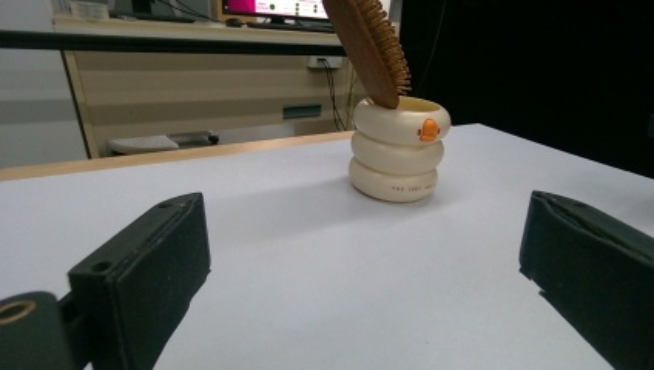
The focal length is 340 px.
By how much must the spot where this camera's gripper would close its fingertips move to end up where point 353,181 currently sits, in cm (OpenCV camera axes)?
(2.0, -1.2, 26.6)

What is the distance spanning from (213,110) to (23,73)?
613mm

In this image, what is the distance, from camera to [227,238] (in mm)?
286

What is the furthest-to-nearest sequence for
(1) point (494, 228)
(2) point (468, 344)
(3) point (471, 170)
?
(3) point (471, 170) > (1) point (494, 228) > (2) point (468, 344)

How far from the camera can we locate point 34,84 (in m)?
1.084

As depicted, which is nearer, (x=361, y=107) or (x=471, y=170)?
(x=361, y=107)

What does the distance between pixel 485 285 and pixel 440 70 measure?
56.35 inches

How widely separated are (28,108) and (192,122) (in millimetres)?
525

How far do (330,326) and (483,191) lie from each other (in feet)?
0.948

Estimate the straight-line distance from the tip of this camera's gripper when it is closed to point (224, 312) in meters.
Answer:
0.146

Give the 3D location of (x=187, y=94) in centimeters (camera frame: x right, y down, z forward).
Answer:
(-57.3, -36.9, 136.4)

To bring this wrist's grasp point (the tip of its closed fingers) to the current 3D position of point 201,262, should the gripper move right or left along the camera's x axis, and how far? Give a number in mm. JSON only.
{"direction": "left", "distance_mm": 43}

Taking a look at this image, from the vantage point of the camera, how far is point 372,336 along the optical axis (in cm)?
20.6

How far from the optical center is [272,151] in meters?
0.479

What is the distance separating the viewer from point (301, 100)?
1.636 metres

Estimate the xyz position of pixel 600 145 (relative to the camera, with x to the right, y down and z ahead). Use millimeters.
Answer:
(955, -138, 1161)

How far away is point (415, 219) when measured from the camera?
33.8 centimetres

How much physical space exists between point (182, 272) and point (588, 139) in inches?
58.45

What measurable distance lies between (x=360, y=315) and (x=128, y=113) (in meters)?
1.378

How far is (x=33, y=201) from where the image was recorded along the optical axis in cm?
31.4

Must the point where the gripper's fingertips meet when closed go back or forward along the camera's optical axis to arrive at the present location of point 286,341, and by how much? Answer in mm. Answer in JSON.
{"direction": "forward", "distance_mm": 85}

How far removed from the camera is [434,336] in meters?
0.209

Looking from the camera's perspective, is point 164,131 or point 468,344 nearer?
point 468,344

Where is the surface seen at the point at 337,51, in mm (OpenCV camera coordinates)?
(36, -509, 1273)

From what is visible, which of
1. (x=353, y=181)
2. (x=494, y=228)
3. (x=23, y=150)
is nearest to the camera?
(x=494, y=228)

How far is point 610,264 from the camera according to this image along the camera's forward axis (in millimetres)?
66

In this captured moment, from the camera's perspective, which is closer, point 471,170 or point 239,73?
point 471,170
